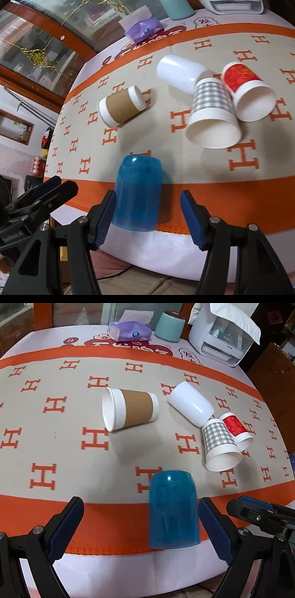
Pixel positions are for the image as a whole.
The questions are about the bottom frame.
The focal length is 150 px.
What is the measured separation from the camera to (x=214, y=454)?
239 millimetres

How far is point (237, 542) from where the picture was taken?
0.061 metres

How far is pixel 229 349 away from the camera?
0.484 metres

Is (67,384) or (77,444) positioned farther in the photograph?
(67,384)

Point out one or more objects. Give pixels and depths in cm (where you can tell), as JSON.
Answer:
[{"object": "purple tissue pack", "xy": [128, 330], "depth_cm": 40.1}, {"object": "red cup", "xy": [237, 428], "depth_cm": 27.8}, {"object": "brown-sleeved paper cup", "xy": [129, 408], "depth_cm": 22.4}, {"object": "orange-and-beige H-pattern cloth", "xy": [40, 428], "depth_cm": 22.6}, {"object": "white cup", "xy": [190, 406], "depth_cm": 28.9}, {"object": "white appliance", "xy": [224, 332]}]

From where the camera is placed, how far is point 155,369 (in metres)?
0.386

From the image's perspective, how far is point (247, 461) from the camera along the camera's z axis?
328 mm

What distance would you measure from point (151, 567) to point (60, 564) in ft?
0.443

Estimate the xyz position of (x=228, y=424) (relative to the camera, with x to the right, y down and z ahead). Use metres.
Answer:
(0.175, -0.058, 0.293)

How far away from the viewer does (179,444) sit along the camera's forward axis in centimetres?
28.8

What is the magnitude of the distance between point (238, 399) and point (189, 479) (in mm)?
426

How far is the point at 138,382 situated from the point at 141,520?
0.297 meters

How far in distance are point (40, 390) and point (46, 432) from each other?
4.97 inches

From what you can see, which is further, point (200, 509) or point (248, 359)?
point (248, 359)

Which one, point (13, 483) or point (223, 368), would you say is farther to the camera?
point (223, 368)

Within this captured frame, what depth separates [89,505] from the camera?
0.650 feet

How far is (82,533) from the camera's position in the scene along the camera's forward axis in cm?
17.8

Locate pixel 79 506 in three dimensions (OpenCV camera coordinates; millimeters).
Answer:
(-50, 42, 101)
